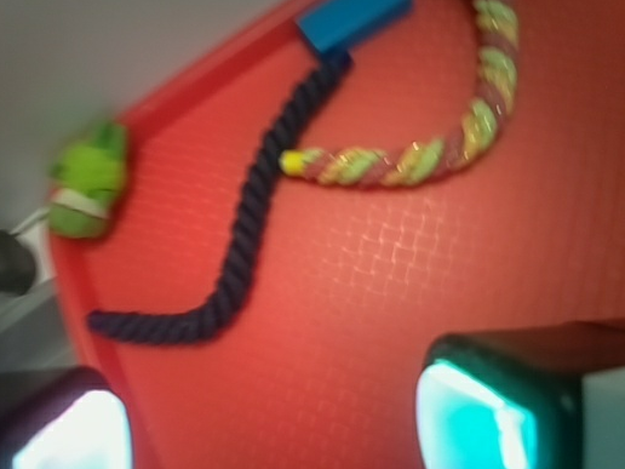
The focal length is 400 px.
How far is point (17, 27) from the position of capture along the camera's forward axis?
171 millimetres

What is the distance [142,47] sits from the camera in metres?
0.21

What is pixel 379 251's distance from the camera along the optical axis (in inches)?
7.65

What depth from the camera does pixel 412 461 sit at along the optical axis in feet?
0.55

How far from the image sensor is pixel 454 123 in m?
0.20

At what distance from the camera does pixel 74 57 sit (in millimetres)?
198

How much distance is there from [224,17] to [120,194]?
0.12m

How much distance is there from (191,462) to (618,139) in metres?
0.26

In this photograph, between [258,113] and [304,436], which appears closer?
[304,436]

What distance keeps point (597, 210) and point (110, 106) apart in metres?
0.26

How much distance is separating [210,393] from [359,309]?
0.284 feet

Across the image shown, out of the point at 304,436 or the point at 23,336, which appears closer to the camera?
the point at 304,436

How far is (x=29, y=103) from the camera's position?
20.4cm

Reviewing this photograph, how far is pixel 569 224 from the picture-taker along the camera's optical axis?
18.0 centimetres

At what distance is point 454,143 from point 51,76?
0.685 ft

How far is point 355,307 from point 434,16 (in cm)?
16.2

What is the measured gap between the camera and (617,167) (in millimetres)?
182

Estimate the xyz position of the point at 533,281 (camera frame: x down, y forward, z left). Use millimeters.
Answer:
(20, 177, -96)

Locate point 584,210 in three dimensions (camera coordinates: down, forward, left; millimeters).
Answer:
(-11, 180, -121)

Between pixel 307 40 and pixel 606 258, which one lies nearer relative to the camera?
pixel 606 258

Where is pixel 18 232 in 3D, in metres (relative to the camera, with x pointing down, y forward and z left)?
(-0.003, 0.265, 0.212)
